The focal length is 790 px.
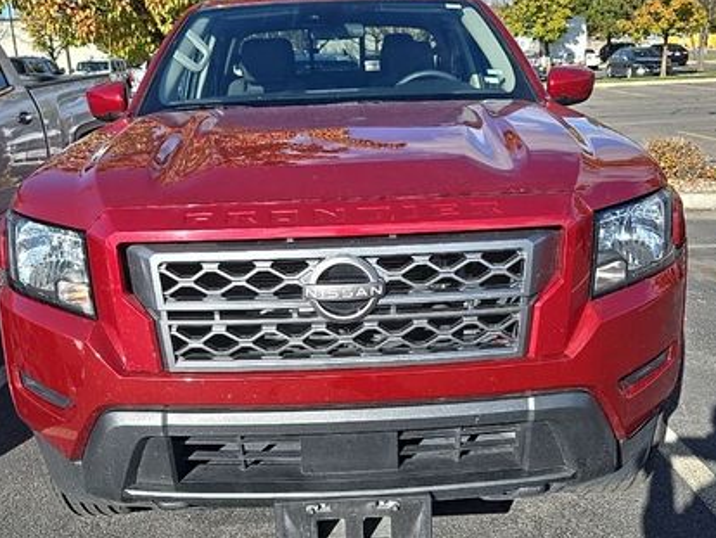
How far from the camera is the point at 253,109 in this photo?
117 inches

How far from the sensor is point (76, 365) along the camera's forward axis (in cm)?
200

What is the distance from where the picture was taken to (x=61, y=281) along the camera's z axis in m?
2.05

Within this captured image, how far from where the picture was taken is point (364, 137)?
92.8 inches

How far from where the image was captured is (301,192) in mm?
1947

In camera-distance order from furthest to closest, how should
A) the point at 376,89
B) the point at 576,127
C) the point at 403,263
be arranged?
the point at 376,89 > the point at 576,127 > the point at 403,263

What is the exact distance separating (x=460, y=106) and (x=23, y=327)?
5.54ft

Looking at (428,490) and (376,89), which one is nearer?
(428,490)

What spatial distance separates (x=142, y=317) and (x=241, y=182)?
0.42 m

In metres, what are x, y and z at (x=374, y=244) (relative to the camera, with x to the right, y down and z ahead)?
(0.04, -0.06, 1.89)

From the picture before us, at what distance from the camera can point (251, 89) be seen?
3.36 metres

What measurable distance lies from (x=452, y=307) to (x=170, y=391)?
2.38ft

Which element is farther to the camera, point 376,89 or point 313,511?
point 376,89

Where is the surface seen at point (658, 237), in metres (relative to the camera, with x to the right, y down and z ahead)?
(0.82, -0.09, 2.17)

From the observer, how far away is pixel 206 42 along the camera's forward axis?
3640mm

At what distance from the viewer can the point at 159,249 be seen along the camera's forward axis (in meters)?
1.90

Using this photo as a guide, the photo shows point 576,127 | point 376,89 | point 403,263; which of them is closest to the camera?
point 403,263

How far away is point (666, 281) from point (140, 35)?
8.56 meters

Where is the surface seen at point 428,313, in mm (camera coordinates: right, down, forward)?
(172, 111, 1948)

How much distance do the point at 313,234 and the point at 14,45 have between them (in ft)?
143

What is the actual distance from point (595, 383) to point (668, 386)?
35cm

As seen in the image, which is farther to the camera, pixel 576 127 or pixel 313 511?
pixel 576 127

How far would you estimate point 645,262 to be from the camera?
2.13m
